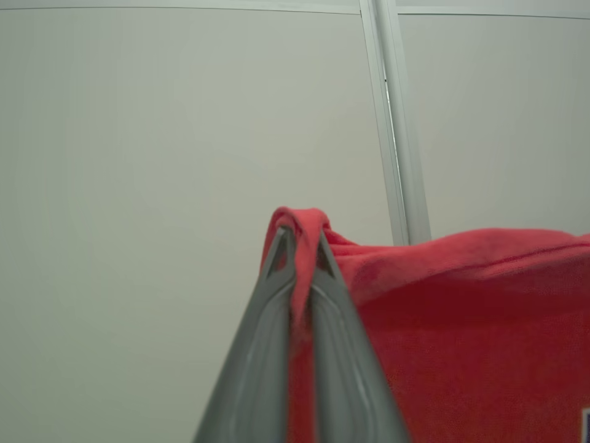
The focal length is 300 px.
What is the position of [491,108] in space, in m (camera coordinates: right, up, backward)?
(0.407, 0.234, -0.591)

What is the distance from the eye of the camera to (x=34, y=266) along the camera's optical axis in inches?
18.36

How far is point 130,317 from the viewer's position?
1.562ft

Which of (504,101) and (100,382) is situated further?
(504,101)

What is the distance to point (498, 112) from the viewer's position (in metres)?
0.59

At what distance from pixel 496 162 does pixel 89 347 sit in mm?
790

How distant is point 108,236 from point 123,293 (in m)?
0.09

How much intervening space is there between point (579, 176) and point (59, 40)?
105.3 cm

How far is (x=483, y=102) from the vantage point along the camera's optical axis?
0.59m

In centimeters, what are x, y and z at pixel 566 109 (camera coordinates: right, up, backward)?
(59.8, 24.5, -61.0)

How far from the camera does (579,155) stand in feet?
1.99

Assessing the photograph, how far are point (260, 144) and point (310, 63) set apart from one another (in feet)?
0.63

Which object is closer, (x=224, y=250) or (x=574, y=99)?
(x=224, y=250)

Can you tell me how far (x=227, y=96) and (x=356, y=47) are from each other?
281 mm

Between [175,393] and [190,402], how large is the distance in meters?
0.03

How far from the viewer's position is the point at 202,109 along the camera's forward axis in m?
0.54

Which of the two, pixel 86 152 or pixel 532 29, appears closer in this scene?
pixel 86 152

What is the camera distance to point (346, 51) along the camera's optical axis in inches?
23.05

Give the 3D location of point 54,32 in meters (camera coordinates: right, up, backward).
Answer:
(-0.425, 0.334, -0.517)

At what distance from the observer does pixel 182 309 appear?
48.8cm

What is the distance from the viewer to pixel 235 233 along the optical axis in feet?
1.70
